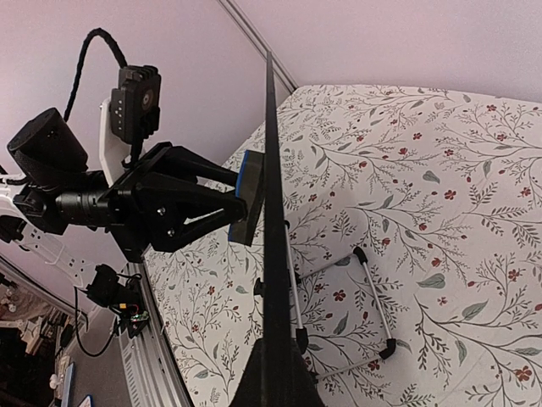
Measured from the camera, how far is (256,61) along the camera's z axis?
0.831 meters

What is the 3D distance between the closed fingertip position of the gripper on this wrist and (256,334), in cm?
32.7

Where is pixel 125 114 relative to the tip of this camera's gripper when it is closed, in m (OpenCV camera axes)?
(-0.100, -0.111, 0.079)

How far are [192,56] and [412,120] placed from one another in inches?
23.88

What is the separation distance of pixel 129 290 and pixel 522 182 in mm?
781

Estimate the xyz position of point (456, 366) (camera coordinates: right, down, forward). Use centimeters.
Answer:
(18.2, 16.2, 21.3)

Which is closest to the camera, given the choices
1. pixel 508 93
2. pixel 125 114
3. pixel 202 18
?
pixel 125 114

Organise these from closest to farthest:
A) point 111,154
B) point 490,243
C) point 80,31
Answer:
point 111,154, point 490,243, point 80,31

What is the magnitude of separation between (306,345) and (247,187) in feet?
0.772

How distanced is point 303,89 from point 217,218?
71.9 centimetres

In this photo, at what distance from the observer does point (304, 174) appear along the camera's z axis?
0.560m

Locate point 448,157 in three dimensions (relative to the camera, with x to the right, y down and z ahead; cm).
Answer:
(26.2, -6.7, 37.3)

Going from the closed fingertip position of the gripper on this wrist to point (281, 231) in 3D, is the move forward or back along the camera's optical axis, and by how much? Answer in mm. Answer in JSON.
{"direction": "back", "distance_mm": 18}

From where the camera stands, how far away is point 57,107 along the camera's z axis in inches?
22.78

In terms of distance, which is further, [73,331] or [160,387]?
[73,331]

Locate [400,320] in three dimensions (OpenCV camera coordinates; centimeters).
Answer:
(14.3, 13.3, 28.3)

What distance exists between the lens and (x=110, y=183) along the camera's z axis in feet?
0.664

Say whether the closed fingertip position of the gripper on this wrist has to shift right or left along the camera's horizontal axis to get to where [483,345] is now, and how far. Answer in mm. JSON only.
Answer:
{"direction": "right", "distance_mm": 207}

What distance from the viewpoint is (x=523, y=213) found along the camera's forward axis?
252mm

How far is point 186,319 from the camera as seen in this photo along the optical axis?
0.497m

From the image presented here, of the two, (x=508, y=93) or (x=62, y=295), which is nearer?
(x=508, y=93)

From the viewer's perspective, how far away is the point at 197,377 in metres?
0.391

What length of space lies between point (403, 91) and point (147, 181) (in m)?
0.542

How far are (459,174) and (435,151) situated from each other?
0.209 ft

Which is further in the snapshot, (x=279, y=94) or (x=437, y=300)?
(x=279, y=94)

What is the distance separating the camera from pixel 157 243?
0.731 ft

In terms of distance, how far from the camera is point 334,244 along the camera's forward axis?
41.1 cm
